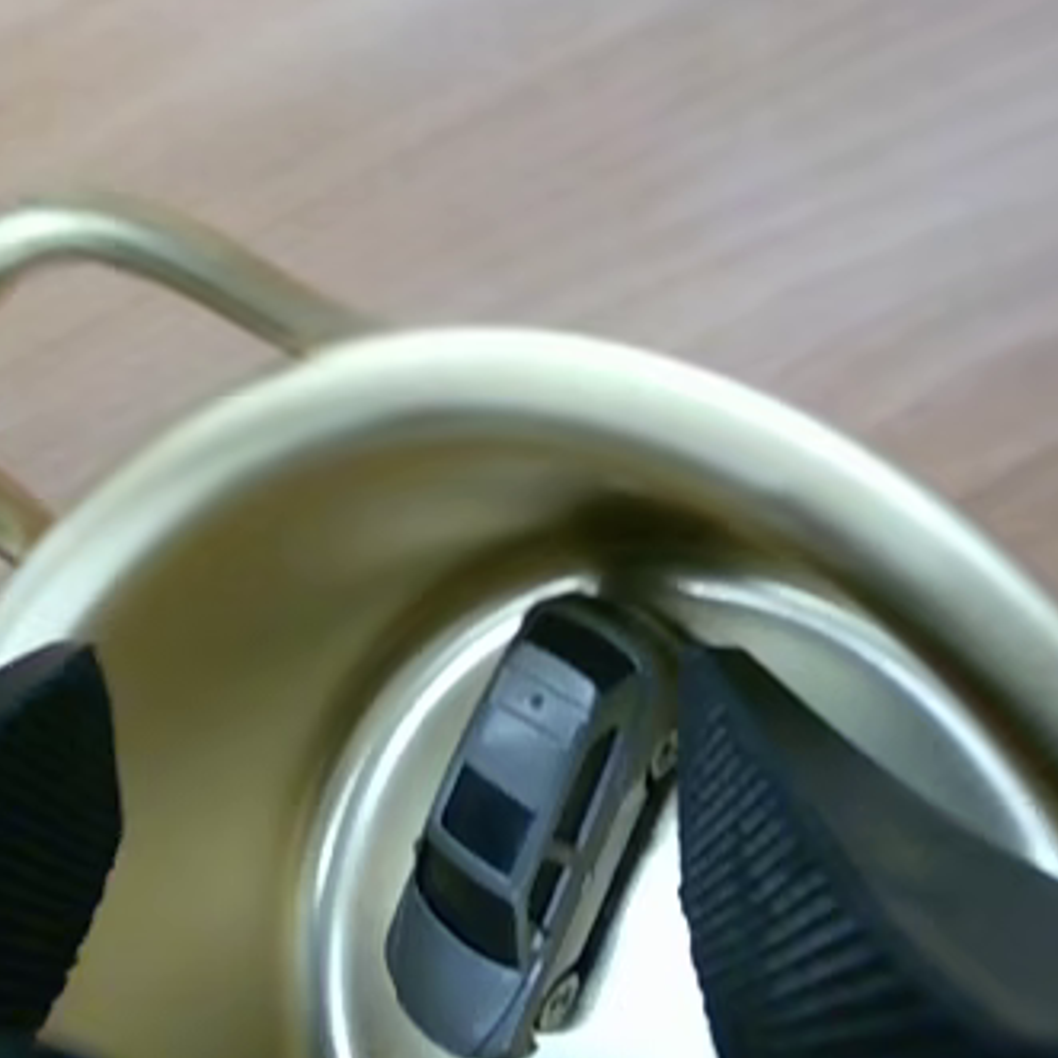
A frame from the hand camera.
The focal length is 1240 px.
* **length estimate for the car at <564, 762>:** 6.5 cm.
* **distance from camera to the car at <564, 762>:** 16.3 cm.
